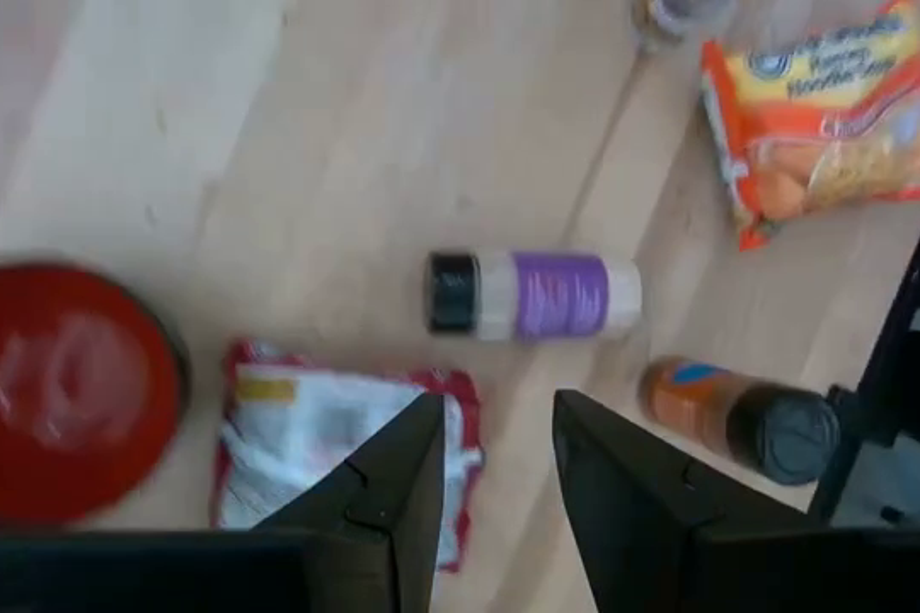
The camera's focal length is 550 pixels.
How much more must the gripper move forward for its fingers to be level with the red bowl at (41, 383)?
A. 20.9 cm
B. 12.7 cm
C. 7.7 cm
B
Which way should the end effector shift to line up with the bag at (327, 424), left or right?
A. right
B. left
B
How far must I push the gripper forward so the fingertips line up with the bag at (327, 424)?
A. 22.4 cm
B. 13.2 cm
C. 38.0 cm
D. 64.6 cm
B
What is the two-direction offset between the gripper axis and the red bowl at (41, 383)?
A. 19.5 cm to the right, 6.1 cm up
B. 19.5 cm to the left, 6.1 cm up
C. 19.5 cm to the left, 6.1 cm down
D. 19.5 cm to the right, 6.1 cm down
C
